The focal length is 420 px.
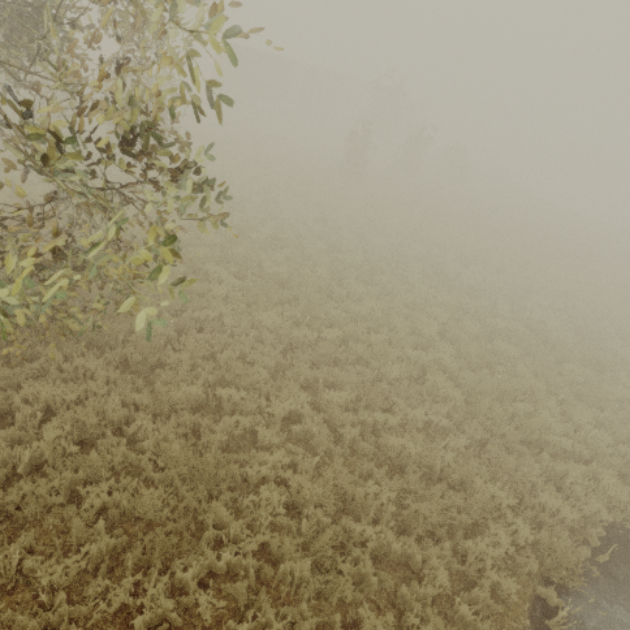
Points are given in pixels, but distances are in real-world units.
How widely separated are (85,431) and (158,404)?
1181mm

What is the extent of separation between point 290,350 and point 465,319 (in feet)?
19.6

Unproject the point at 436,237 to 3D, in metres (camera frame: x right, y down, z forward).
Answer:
(5.75, -3.74, 20.59)

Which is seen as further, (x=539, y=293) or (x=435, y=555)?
(x=539, y=293)

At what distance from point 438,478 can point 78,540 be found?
19.4 ft

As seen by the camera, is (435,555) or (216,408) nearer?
(435,555)

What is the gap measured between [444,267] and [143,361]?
39.9 feet

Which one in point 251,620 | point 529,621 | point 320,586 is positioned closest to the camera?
point 251,620

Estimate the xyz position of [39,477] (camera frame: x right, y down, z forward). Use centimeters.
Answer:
(-381, 224, 544)

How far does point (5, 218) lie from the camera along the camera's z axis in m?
4.90

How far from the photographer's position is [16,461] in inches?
219

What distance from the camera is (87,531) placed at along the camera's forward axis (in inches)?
204

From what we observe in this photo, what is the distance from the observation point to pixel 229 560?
5268mm

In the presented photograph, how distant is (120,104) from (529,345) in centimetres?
1272

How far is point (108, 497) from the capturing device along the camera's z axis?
5441mm

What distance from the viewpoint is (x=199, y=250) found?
38.6 feet

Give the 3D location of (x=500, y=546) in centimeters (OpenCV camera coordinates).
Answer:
(292, 368, 692)

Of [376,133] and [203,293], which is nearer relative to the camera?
[203,293]

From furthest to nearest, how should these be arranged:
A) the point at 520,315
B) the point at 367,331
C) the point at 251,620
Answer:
the point at 520,315, the point at 367,331, the point at 251,620

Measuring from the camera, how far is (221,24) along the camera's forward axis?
2.42m
